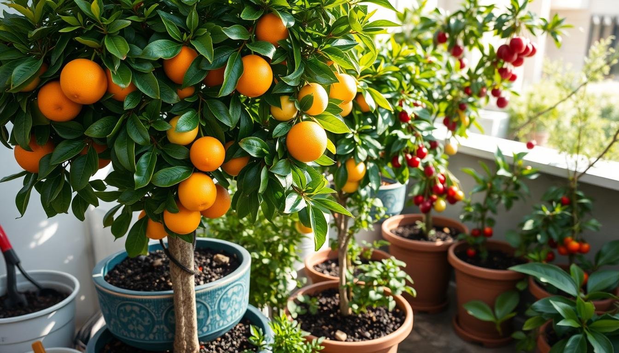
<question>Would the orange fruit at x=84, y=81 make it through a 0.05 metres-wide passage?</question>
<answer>no</answer>
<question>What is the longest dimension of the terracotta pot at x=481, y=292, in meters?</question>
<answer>0.28</answer>
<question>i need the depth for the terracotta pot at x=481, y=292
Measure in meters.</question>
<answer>1.96</answer>
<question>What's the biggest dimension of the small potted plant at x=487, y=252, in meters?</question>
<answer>0.53</answer>
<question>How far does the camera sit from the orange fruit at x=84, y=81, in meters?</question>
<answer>1.05</answer>
